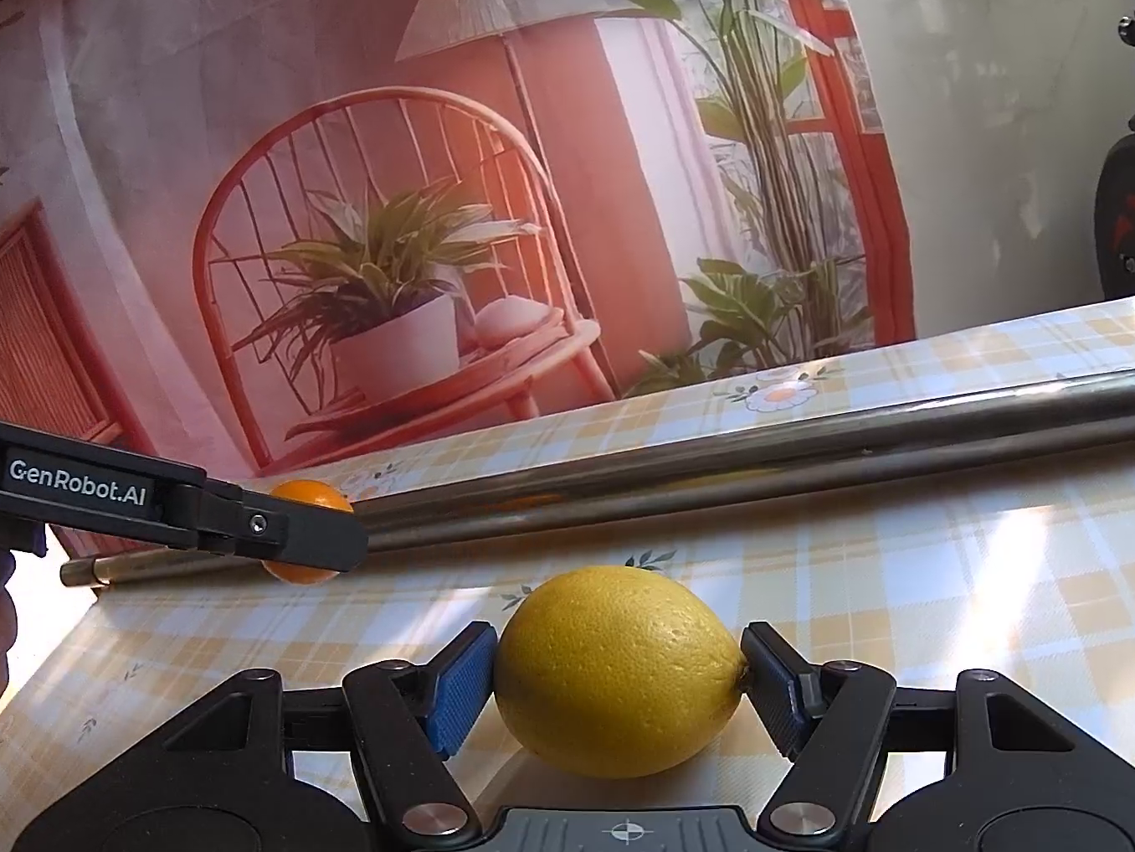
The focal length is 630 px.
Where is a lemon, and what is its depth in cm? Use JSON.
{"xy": [620, 670], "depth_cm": 12.0}
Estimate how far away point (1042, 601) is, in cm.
15.4
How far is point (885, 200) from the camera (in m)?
0.762
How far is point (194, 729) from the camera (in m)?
0.065
